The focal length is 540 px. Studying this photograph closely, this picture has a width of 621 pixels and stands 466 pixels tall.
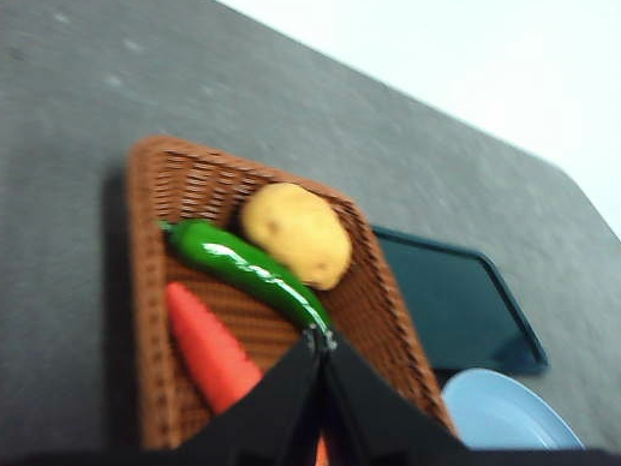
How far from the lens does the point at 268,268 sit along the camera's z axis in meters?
0.37

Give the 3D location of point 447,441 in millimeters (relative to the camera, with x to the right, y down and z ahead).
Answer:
(20, 30, 79)

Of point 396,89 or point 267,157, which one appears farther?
point 396,89

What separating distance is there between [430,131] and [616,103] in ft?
1.42

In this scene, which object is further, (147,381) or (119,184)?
(119,184)

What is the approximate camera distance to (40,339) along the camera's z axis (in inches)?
11.52

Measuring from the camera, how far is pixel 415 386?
352 mm

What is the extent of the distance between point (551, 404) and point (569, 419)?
24 mm

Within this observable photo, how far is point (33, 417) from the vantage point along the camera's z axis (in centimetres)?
26.6

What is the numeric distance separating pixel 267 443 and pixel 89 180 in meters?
0.34

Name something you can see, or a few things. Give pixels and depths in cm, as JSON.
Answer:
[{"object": "carrot", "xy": [210, 358], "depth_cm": 30.2}, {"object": "basket", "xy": [154, 308], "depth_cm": 26.9}]

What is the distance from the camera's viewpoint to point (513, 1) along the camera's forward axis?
2.657 feet

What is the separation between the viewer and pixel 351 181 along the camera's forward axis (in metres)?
0.60

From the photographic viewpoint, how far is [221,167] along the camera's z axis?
38.1cm

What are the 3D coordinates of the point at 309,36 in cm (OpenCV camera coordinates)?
(-0.2, -28.0, 78.0)

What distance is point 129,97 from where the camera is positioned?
47.1 cm

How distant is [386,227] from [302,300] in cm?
23.0

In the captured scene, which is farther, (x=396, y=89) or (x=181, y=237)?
(x=396, y=89)
